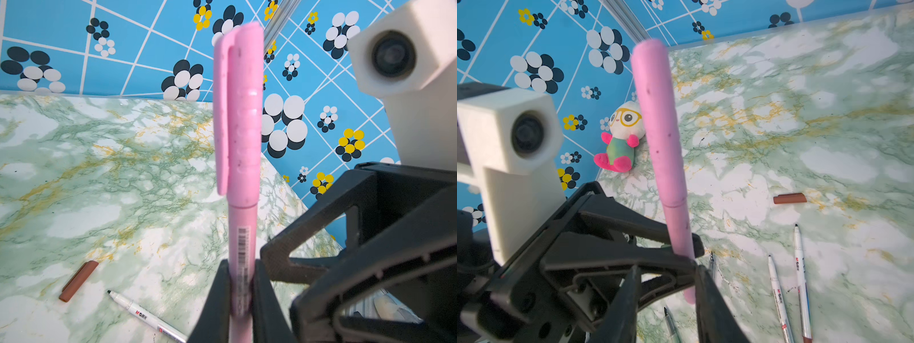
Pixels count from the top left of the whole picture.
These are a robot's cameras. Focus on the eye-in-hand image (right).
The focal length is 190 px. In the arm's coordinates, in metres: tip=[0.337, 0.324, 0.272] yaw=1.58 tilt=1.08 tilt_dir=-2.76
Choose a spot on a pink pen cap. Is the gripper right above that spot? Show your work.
Pink pen cap: at (657, 119)
Where the gripper would land: (664, 275)
Error right in the image ≈ 0.030 m, ignoring height (the point only appears left of the landing spot because of the viewpoint)
Error up in the image ≈ 0.044 m
Image right, in the arm's axes = (cos(yaw), sin(yaw)) = (cos(1.58), sin(1.58)) = (-0.009, 1.000)
Image up, in the arm's axes = (-sin(yaw), cos(yaw)) = (-1.000, -0.009)
Move = error right · image right + error up · image up = 0.030 · (-0.009, 1.000) + 0.044 · (-1.000, -0.009) = (-0.044, 0.030) m
Goal = tip + move = (0.337, 0.324) + (-0.044, 0.030) = (0.293, 0.354) m
Length of the move = √((-0.044)² + 0.030²) = 0.053 m
Lined up (within 0.02 m)? 0.053 ≥ 0.02, so no
